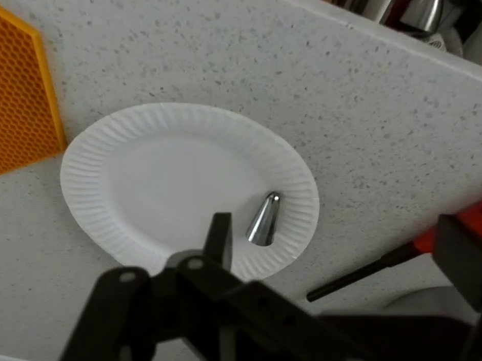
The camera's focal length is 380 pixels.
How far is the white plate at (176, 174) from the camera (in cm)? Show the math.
Actual size ≈ 22.3 cm
Edge pixels: (60, 182), (318, 197)
Size in pixels = √((318 - 60)² + (197 - 182)²) = 258 px
Depth = focal length · actual size / size in pixels = 380 · 22.3 / 258 = 32.8 cm
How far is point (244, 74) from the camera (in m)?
0.266
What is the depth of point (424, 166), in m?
0.309
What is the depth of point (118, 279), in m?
0.104
